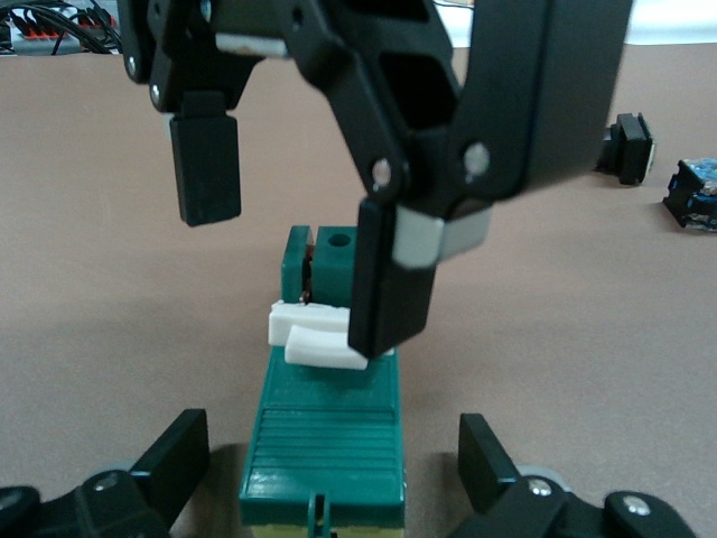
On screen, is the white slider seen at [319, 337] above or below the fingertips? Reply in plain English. In the image, the white slider seen at [319, 337] is above the fingertips.
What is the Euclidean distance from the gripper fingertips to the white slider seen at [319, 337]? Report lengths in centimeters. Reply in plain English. Looks like 6.0cm.
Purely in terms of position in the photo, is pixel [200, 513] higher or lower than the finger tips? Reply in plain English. In the photo, pixel [200, 513] appears lower than the finger tips.
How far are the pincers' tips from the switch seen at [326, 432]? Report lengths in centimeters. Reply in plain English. Looks like 4.5cm.
